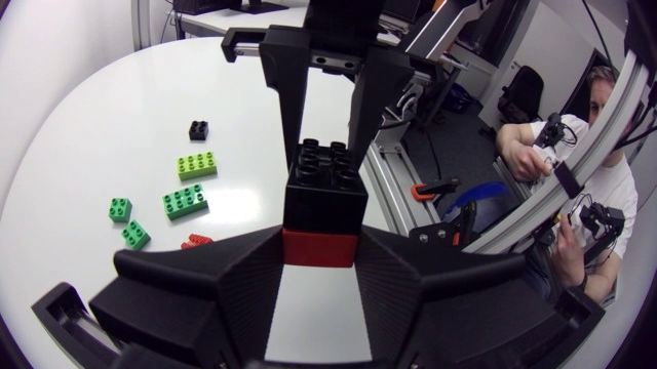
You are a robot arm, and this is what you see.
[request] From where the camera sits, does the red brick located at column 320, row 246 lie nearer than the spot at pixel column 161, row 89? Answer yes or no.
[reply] Yes.
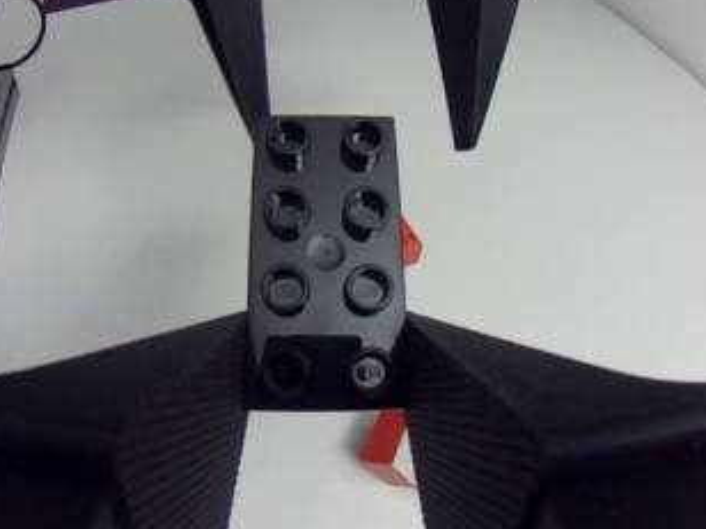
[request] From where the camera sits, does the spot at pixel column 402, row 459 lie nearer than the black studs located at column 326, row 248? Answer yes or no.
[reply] No.
